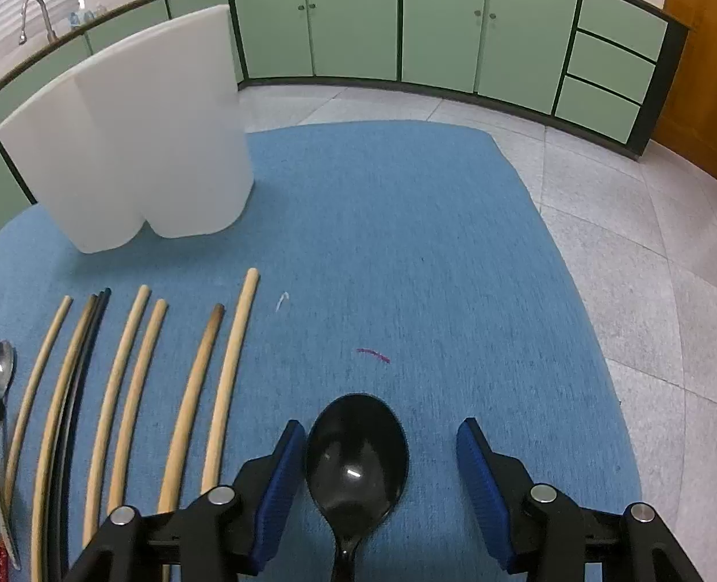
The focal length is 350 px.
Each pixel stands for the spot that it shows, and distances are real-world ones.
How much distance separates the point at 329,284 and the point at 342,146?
0.131 meters

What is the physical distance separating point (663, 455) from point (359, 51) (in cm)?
193.6

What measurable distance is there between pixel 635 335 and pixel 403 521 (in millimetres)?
895

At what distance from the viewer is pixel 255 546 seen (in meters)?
0.059

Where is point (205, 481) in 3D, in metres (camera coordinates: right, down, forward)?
(-0.059, 0.069, 0.110)

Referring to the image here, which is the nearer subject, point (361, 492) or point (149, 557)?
point (149, 557)

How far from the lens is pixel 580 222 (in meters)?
0.933

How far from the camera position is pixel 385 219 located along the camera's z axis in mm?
192

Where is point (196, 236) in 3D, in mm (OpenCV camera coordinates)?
(-97, -35, 196)

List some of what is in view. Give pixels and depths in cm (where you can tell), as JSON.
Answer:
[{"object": "white two-compartment holder", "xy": [140, 146], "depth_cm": 13.8}, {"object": "metal spoon", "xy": [3, 367]}, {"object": "black spoon", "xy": [357, 456], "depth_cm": 10.2}]

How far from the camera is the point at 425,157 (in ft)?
0.763

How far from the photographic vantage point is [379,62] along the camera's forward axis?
1465 millimetres

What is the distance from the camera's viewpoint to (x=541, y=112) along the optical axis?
4.290ft

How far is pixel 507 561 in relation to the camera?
2.14 inches

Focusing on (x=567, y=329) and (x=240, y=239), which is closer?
(x=567, y=329)

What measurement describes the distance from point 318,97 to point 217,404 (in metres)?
1.746

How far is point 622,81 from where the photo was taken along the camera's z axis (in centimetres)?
97.7

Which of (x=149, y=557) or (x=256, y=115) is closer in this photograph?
(x=149, y=557)
